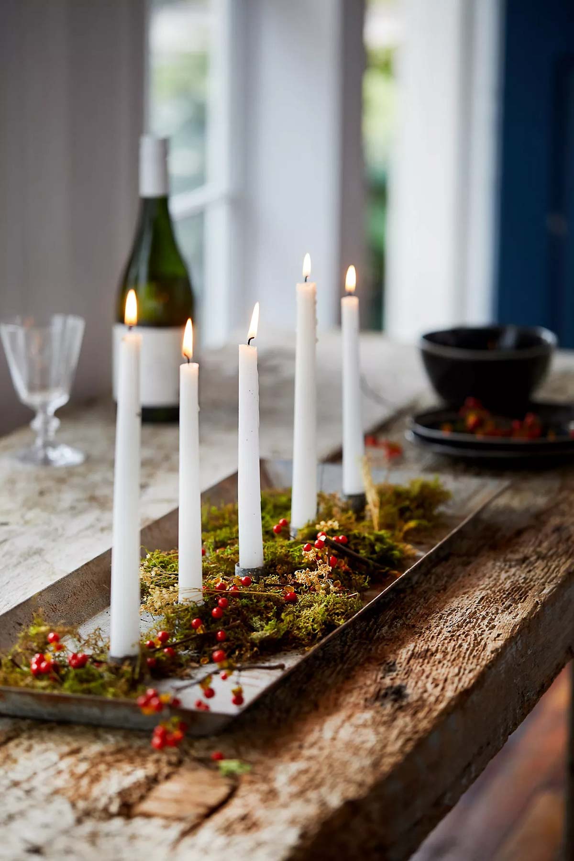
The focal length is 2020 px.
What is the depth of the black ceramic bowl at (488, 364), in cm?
243.8
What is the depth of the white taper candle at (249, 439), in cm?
171.0
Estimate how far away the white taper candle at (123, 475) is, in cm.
157.2
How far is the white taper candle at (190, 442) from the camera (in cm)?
165.3
